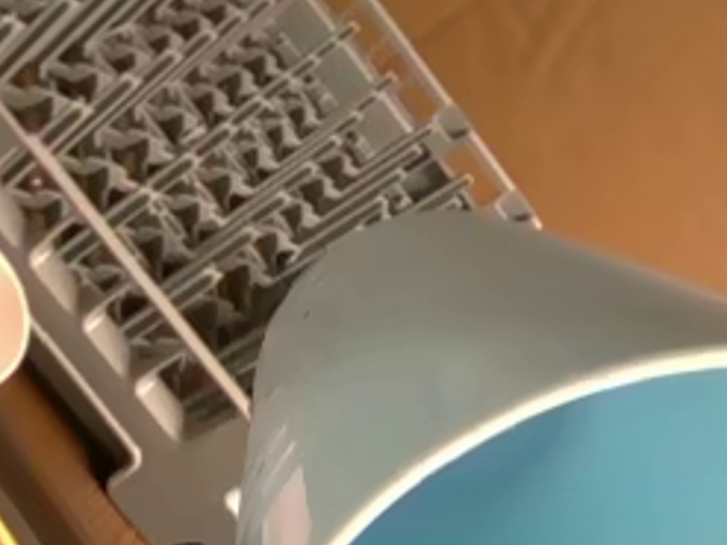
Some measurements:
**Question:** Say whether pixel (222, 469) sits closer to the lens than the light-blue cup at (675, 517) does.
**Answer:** Nope

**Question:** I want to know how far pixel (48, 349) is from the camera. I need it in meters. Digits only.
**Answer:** 0.448

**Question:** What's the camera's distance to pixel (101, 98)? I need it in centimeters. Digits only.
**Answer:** 58.2

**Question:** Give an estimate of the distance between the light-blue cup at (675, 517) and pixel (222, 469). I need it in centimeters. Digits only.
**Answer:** 34.0

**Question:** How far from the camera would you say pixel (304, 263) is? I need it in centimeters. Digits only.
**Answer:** 69.5

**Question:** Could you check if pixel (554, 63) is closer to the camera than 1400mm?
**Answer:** Yep

